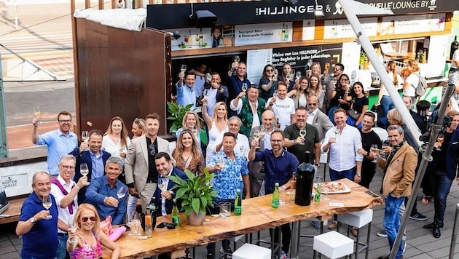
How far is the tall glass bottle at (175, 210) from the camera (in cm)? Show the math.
Edges: (174, 198), (176, 226)
Real size ≈ 29.4 cm
Size in pixels = sqrt((176 - 174)^2 + (226 - 198)^2) = 28 px
Focal length ≈ 580 px
Depth = focal length * real size / size in pixels = 580 * 29.4 / 28 = 609.0 cm
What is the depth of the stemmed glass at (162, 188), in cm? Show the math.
Edges: (160, 178), (164, 198)
Real size ≈ 22.1 cm
Size in pixels = sqrt((164 - 160)^2 + (198 - 178)^2) = 20 px
Depth = focal length * real size / size in pixels = 580 * 22.1 / 20 = 640.9 cm
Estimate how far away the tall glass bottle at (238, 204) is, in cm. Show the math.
Edges: (238, 189), (237, 215)
Real size ≈ 29.4 cm
Size in pixels = sqrt((238 - 237)^2 + (215 - 189)^2) = 26 px
Depth = focal length * real size / size in pixels = 580 * 29.4 / 26 = 655.8 cm
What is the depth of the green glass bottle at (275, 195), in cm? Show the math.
Edges: (275, 183), (275, 208)
Real size ≈ 29.3 cm
Size in pixels = 208 - 183 = 25 px
Depth = focal length * real size / size in pixels = 580 * 29.3 / 25 = 679.8 cm
